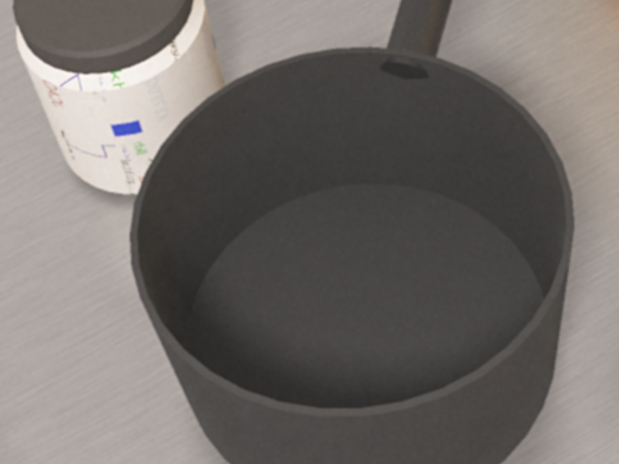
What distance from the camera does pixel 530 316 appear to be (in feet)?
1.920

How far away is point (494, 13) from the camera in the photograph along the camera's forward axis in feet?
2.262

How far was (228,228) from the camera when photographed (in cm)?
61.5

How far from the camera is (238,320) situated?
1.967ft

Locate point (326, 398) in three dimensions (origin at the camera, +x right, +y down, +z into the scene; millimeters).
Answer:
(7, 70, 574)

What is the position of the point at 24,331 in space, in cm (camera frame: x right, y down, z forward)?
(-13.0, 4.6, 61.3)

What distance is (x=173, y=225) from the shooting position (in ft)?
1.860

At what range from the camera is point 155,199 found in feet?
1.780

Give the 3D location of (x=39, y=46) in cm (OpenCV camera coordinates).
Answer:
(-11.6, -8.0, 57.2)

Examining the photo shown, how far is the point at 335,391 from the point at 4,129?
232 mm

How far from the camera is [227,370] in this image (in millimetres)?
586

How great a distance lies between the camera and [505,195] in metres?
0.586

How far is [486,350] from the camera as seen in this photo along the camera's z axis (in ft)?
1.897
